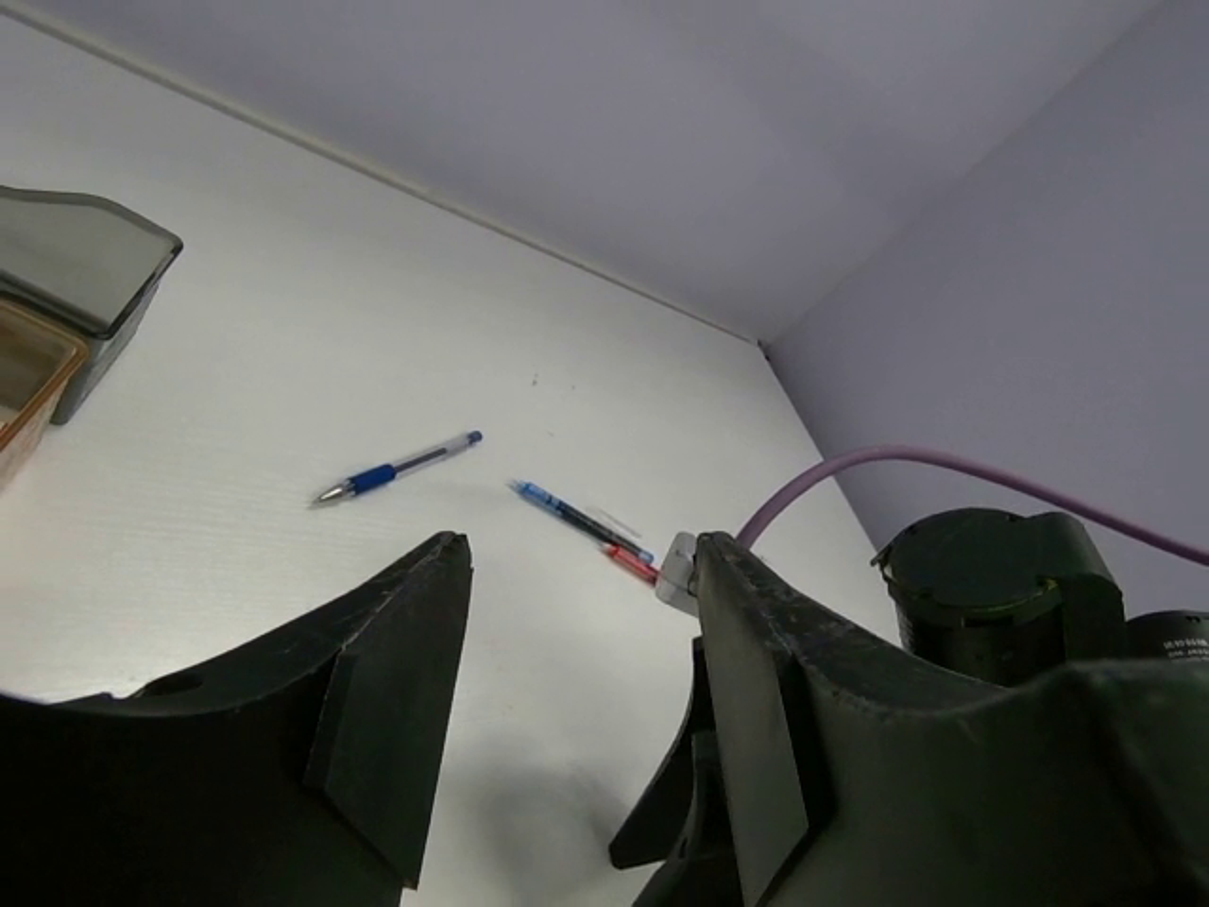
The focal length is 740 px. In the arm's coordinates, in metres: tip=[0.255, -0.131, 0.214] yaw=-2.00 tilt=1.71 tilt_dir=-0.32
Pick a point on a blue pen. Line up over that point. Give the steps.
Blue pen: at (384, 473)
Spot straight below the gripper: (217, 870)
Error right in the image: about 0.007 m
Error up in the image: about 0.206 m
Image right, in the arm's axes = (cos(yaw), sin(yaw)) = (cos(-2.00), sin(-2.00)) = (-0.416, -0.909)
Image up, in the arm's axes = (-sin(yaw), cos(yaw)) = (0.909, -0.416)
Move = error right * image right + error up * image up = 0.007 * (-0.416, -0.909) + 0.206 * (0.909, -0.416) = (0.184, -0.092) m
Goal = tip + move = (0.255, -0.131) + (0.184, -0.092) = (0.439, -0.223) m
Length of the move = sqrt(0.184^2 + (-0.092)^2) = 0.206 m
Lined up already (within 0.02 m)? 0.206 >= 0.02, so no
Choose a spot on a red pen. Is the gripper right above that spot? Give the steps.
Red pen: at (635, 565)
Spot straight below the gripper: (217, 870)
Error right in the image: about 0.194 m
Error up in the image: about 0.243 m
Image right, in the arm's axes = (cos(yaw), sin(yaw)) = (cos(-2.00), sin(-2.00)) = (-0.416, -0.909)
Image up, in the arm's axes = (-sin(yaw), cos(yaw)) = (0.909, -0.416)
Move = error right * image right + error up * image up = 0.194 * (-0.416, -0.909) + 0.243 * (0.909, -0.416) = (0.140, -0.277) m
Goal = tip + move = (0.255, -0.131) + (0.140, -0.277) = (0.395, -0.408) m
Length of the move = sqrt(0.140^2 + (-0.277)^2) = 0.310 m
Lined up (within 0.02 m)? 0.310 >= 0.02, so no
